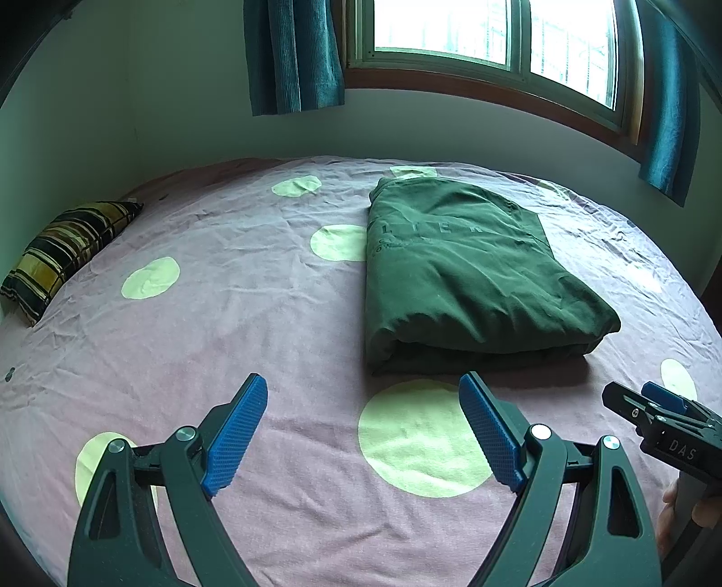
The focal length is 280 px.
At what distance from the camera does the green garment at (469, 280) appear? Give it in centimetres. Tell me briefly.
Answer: Close to 22.2 centimeters.
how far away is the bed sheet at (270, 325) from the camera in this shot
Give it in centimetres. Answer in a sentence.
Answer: The bed sheet at (270, 325) sits about 26.6 centimeters away.
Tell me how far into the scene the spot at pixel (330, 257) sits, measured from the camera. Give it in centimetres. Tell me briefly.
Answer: 35.5 centimeters or so.
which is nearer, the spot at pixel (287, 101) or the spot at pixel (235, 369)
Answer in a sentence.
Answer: That's the spot at pixel (235, 369).
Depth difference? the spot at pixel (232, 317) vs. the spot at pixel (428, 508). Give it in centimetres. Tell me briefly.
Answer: by 13.1 centimeters
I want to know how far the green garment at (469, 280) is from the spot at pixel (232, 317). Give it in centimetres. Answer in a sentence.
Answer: It comes to 23.6 centimeters.
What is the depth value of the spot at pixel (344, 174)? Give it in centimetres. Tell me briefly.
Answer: Looks like 57.3 centimeters.
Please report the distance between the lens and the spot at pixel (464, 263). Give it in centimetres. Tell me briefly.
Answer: Close to 23.5 centimeters.
